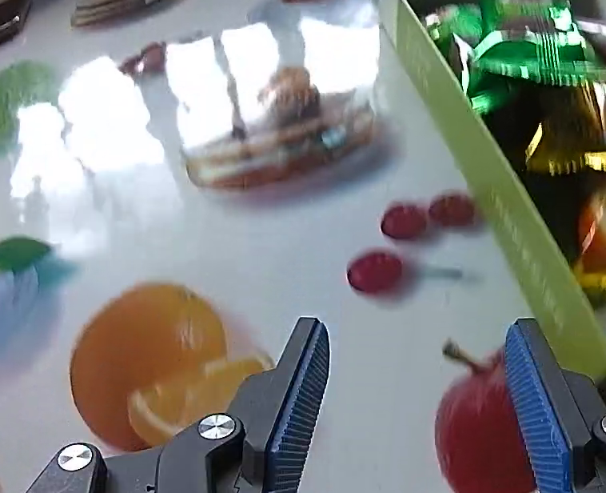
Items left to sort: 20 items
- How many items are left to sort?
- There are 20 items left to sort.
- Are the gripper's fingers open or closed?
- Open
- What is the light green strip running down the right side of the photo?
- It is the edge of a container holding shiny wrapped items.
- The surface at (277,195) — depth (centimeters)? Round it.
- around 21cm
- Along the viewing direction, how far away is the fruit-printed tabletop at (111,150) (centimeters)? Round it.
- around 24cm
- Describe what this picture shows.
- A gripper with two blue-padded fingers is held over a pale, glossy surface printed with fruit and other food, beside a green-edged container of shiny wrapped items.
